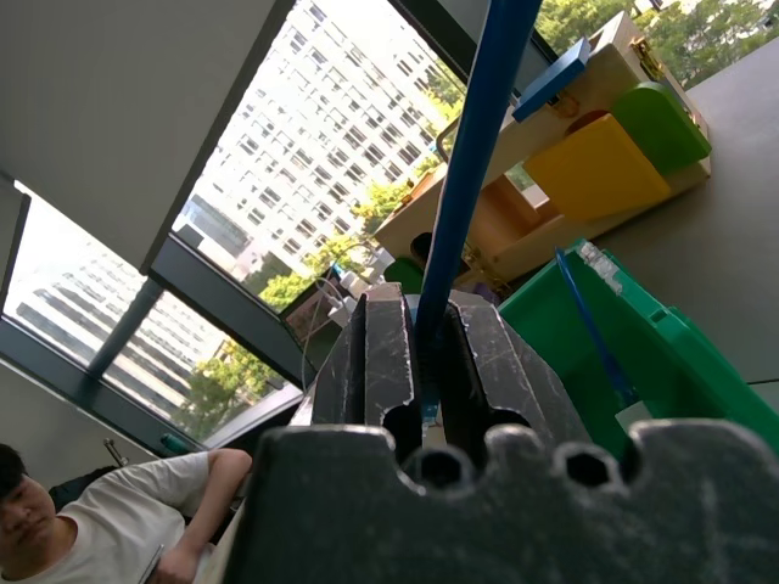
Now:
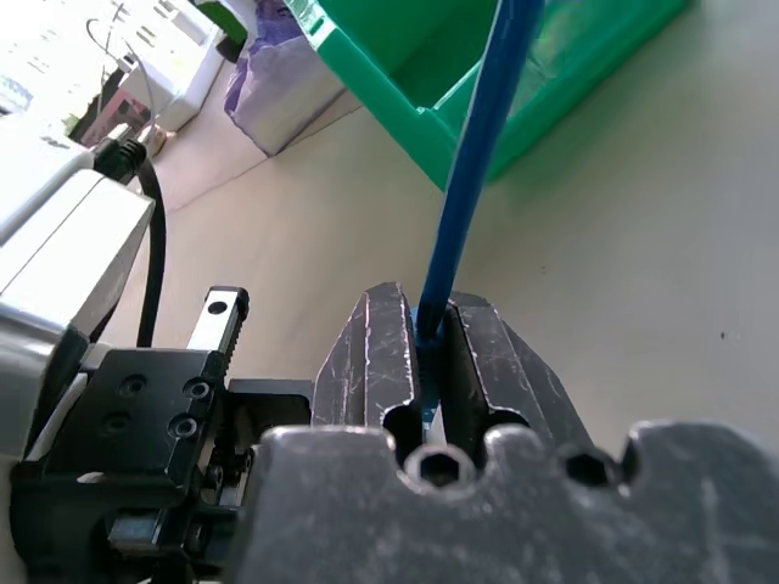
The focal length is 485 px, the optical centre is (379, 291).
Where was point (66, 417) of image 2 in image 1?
out of view
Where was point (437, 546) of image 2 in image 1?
on the gripper
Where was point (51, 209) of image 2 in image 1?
out of view
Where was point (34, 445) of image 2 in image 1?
out of view
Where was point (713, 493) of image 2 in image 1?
on the gripper
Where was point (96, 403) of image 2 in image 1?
out of view
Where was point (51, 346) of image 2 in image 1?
out of view
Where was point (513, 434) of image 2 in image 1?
on the gripper
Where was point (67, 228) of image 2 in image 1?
out of view
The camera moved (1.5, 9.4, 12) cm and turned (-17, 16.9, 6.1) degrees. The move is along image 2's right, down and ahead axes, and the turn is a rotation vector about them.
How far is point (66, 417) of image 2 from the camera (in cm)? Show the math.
Same point in image 1: out of view, so can't triangulate
Estimated depth ~ 10.8 cm
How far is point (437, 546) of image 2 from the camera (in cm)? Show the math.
Same point in image 1: it moves with the camera, so can't triangulate
Estimated depth ~ 4.3 cm
